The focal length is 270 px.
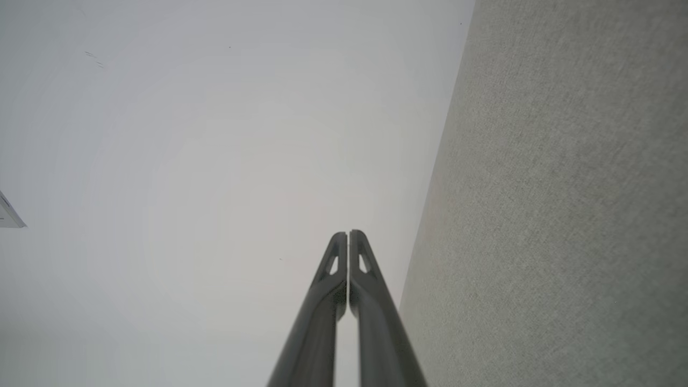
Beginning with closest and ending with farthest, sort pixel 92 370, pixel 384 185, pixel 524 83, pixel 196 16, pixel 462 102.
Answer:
pixel 524 83 < pixel 462 102 < pixel 196 16 < pixel 384 185 < pixel 92 370

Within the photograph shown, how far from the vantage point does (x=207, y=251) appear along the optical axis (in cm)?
66.8

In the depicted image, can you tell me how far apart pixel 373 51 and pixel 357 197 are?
303 millimetres

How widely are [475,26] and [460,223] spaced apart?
22.2cm

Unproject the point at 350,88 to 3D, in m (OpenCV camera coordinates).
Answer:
(0.015, -0.205, 0.527)

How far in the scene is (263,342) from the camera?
82.6 centimetres

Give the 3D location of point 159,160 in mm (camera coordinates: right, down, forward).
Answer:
(-396, -68, 567)

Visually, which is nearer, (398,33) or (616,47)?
(616,47)

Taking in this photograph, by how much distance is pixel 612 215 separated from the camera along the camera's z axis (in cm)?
13.2

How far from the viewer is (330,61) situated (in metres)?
0.505

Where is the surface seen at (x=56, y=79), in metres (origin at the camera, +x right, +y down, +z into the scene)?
(-0.542, -0.213, 0.473)

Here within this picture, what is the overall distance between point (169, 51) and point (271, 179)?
0.301 m

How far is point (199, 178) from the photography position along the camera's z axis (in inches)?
23.28

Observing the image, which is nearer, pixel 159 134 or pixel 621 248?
pixel 621 248

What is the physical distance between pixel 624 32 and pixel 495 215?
0.481 ft

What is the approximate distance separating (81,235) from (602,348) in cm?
91.0

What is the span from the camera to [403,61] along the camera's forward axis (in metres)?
0.514

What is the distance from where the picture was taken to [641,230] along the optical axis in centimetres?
11.8

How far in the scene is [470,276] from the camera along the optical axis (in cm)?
26.7

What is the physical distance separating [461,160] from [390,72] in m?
0.297

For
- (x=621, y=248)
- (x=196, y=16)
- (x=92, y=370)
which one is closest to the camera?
(x=621, y=248)

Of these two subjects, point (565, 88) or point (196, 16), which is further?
point (196, 16)

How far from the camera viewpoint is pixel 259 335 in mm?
811
